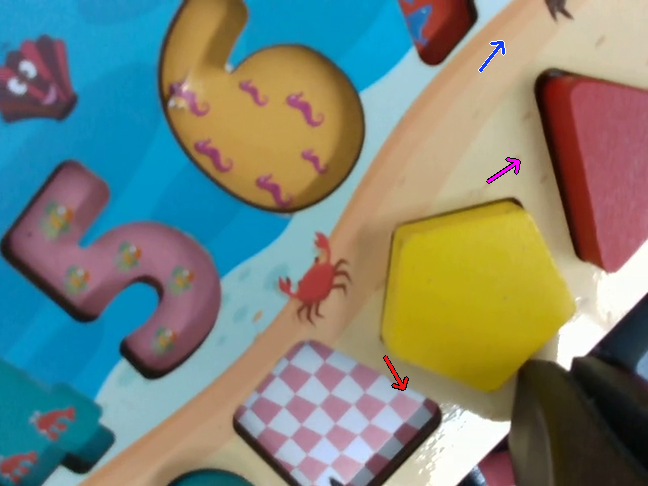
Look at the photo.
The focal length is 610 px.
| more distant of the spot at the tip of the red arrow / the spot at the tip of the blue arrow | The spot at the tip of the red arrow |
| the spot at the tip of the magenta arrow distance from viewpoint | 0.112 m |
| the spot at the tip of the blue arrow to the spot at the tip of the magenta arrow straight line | 0.021 m |
